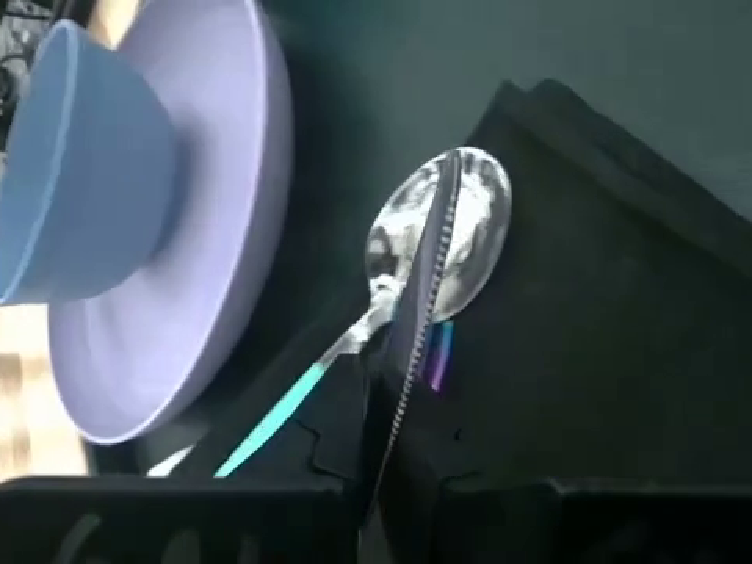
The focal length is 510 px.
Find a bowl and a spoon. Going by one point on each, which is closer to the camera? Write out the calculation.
Bowl: pixel (86, 185), depth ≈ 21.8 cm
Spoon: pixel (484, 196), depth ≈ 14.7 cm
Depths: 14.7 < 21.8
Closer to the camera: spoon
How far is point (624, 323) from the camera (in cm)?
12.0
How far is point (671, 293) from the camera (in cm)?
11.4
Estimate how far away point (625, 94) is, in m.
0.132
